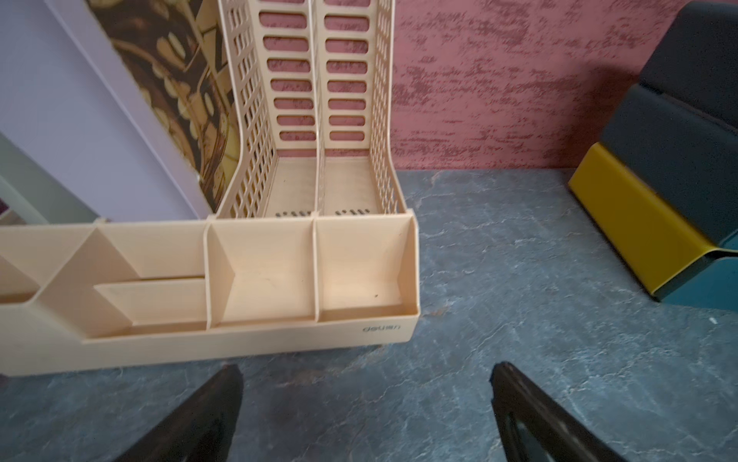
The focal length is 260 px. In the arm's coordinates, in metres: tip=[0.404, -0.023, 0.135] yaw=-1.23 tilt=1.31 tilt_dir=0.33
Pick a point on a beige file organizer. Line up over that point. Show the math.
Beige file organizer: pixel (255, 279)
Going straight down, the gripper lands at: (354, 453)
Gap right in the image ≈ -0.097 m
Gap up in the image ≈ 0.111 m
Image right, in the arm's axes = (cos(yaw), sin(yaw)) = (cos(-1.23), sin(-1.23)) = (0.334, -0.942)
Image up, in the arm's axes = (-sin(yaw), cos(yaw)) = (0.942, 0.334)
Move = gap right × image right + gap up × image up = -0.097 × (0.334, -0.942) + 0.111 × (0.942, 0.334) = (0.072, 0.128) m
Goal = tip + move = (0.404, -0.023) + (0.072, 0.128) = (0.476, 0.105) m
Distance to move = √(0.072² + 0.128²) = 0.147 m
Lined up to begin with (within 0.02 m)? 0.147 ≥ 0.02, so no
